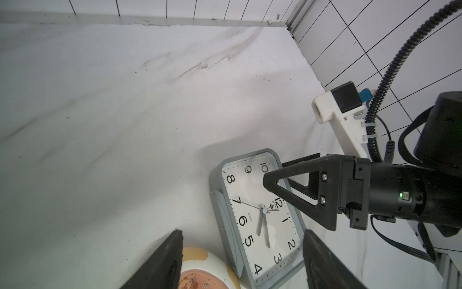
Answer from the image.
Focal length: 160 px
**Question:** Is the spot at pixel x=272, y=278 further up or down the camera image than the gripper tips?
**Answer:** In the camera image, the spot at pixel x=272, y=278 appears further down.

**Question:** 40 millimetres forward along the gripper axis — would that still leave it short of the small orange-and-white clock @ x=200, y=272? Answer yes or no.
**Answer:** No.

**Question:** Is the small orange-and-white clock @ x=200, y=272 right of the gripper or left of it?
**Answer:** Easy: left.

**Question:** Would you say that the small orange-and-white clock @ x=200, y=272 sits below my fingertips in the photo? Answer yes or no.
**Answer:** Yes.

